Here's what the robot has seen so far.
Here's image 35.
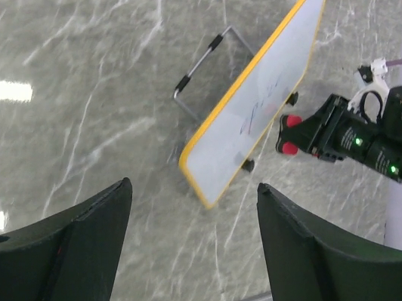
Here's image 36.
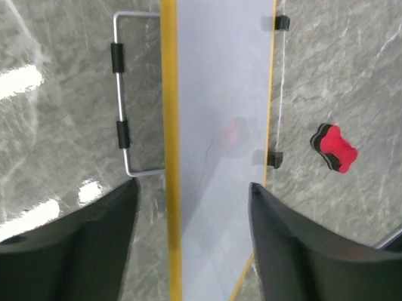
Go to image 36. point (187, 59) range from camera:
5 in.
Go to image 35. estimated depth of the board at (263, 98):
15 in.
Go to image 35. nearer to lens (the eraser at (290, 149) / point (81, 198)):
Point (81, 198).
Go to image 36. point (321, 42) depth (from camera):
14 in.
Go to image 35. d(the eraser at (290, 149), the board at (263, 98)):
7 in.
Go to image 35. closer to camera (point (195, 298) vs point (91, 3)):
Point (91, 3).
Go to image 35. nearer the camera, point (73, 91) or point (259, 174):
Point (73, 91).
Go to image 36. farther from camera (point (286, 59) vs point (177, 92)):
Point (286, 59).
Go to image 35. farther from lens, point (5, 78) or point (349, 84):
Point (349, 84).
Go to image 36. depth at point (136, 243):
13 in.
